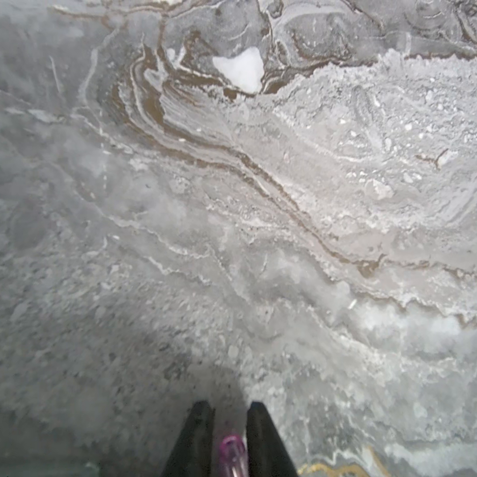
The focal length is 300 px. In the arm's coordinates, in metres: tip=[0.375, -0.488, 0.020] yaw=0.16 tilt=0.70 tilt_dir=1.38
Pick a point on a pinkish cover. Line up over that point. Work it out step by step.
Pinkish cover: at (233, 467)
Going straight down, the gripper lands at: (230, 422)
Error right in the image ≈ 0.001 m
Error up in the image ≈ -0.012 m
Image right, in the arm's axes = (cos(yaw), sin(yaw)) = (cos(0.16), sin(0.16)) = (0.987, 0.159)
Image up, in the arm's axes = (-sin(yaw), cos(yaw)) = (-0.159, 0.987)
Move = error right · image right + error up · image up = 0.001 · (0.987, 0.159) + (-0.012) · (-0.159, 0.987) = (0.003, -0.012) m
Target = tip + move = (0.375, -0.488) + (0.003, -0.012) = (0.378, -0.500) m
Length of the move = √(0.003² + (-0.012)²) = 0.012 m
Lined up before the move (within 0.02 m)? 0.012 < 0.02, so yes
